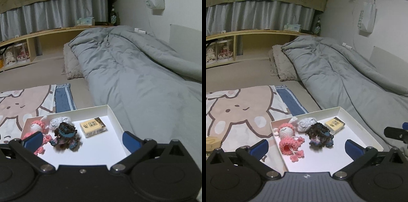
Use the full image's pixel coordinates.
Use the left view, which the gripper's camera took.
Please check if the small yellow box @ (x=92, y=127)'s width goes beyond 3.7 cm.
Answer: yep
Between the cartoon blanket @ (x=3, y=106) and the small yellow box @ (x=92, y=127), which is at greater depth? Answer in a sentence.
Answer: Of the cartoon blanket @ (x=3, y=106) and the small yellow box @ (x=92, y=127), the one with the larger depth is the cartoon blanket.
